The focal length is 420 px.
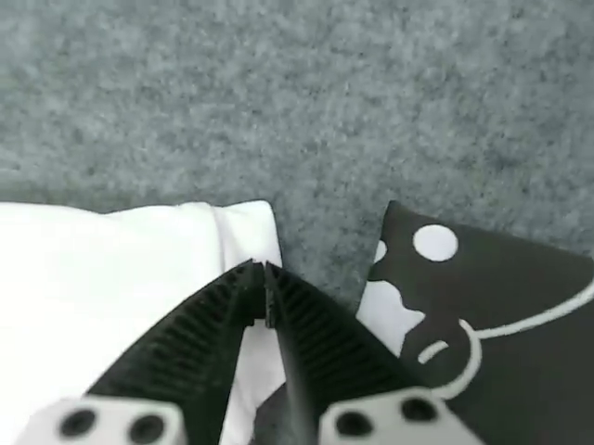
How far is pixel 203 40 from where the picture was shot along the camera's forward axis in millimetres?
119

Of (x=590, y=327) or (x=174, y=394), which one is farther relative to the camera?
(x=590, y=327)

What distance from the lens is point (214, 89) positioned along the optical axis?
12.1 centimetres

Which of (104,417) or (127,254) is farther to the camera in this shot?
(127,254)

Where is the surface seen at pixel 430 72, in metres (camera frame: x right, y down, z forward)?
(0.041, -0.043, 0.126)

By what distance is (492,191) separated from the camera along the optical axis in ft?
0.44

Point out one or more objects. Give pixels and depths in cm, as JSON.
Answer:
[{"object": "folded dark shirt", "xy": [501, 305], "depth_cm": 12.0}]

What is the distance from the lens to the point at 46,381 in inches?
4.94

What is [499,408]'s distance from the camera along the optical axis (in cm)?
12.4

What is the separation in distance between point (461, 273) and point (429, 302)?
0.040ft

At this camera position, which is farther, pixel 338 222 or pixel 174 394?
pixel 338 222

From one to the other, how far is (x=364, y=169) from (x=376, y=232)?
2.0 cm

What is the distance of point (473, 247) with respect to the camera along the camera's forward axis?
11.7 cm

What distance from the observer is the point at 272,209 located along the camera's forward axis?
0.13 m

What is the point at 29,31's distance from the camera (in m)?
0.12

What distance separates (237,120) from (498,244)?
0.269ft

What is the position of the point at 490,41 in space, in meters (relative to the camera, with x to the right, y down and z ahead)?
(0.059, -0.052, 0.126)

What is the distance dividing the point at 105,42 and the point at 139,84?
0.047 feet
